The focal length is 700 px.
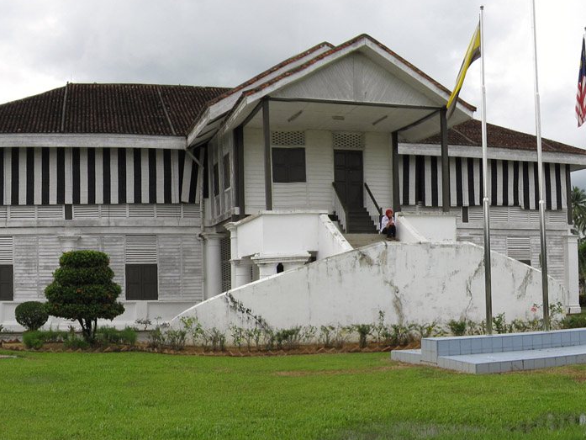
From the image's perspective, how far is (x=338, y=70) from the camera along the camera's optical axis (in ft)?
63.0

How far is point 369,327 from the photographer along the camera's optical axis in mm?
15357

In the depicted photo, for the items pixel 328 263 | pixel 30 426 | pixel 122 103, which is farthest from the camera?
pixel 122 103

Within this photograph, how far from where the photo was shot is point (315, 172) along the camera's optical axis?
2225 centimetres

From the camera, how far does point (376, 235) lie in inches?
775

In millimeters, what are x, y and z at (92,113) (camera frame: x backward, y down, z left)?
(-25279, -3835, 7223)

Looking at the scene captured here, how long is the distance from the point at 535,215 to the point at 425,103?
35.1 feet

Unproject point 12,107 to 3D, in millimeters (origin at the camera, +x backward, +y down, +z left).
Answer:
(-25209, -4042, 10080)

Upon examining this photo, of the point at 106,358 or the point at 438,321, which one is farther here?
the point at 438,321

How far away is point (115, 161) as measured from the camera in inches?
941

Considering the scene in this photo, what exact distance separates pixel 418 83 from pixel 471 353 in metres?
9.86

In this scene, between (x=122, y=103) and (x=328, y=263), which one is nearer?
(x=328, y=263)

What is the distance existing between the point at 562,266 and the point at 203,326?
736 inches

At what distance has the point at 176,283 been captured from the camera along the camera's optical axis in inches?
944

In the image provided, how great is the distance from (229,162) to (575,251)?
15334 millimetres

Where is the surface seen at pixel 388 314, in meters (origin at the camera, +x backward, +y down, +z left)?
(-16.08, 2.16, -2.18)

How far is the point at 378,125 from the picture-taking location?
22.4 meters

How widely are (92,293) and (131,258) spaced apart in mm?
8120

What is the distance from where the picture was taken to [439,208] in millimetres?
27376

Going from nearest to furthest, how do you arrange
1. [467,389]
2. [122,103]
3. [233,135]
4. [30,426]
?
[30,426] → [467,389] → [233,135] → [122,103]

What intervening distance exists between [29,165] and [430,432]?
20.2 m

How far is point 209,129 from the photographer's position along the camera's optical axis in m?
21.7
